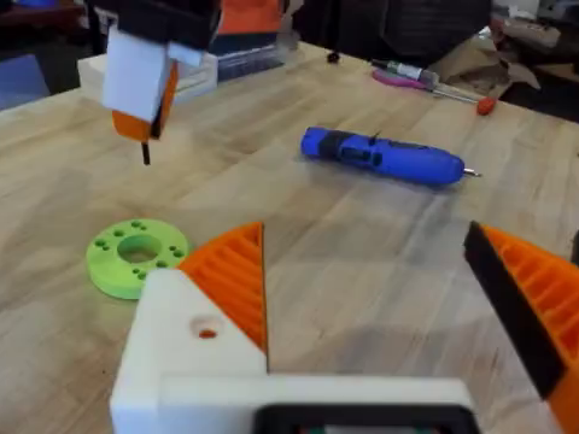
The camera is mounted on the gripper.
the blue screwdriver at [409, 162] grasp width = 1.7 inches
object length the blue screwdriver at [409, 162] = 9.1 inches
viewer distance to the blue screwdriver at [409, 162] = 21.2 inches
